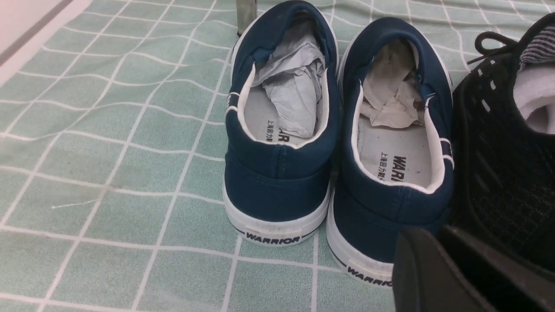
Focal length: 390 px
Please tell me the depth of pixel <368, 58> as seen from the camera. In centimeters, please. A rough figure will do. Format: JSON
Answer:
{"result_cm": 26}
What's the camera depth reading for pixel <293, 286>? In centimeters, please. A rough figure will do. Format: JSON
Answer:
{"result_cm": 23}
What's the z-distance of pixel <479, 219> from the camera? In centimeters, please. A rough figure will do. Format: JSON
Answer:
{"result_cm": 23}
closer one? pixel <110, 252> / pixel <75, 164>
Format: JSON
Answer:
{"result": "pixel <110, 252>"}
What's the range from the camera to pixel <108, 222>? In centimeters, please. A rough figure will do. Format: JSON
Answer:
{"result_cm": 26}
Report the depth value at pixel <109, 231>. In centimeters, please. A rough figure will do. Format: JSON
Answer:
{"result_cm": 25}
